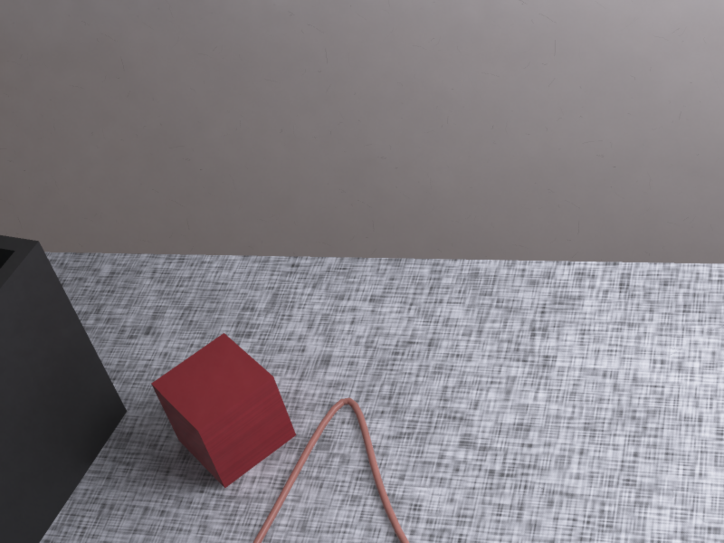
### Depth to the block located at 224,409, please. No need to be exact.
Somewhere near 23 inches.

### Which is the closer of the two, the spot at pixel 611,105 or the spot at pixel 683,516?
That would be the spot at pixel 683,516.

### Work out whether the spot at pixel 506,170 or the spot at pixel 235,419 is the more distant one.
The spot at pixel 506,170.

### For my depth test, please say which of the spot at pixel 157,364 and the spot at pixel 258,535 is the farther object.
Looks like the spot at pixel 157,364.

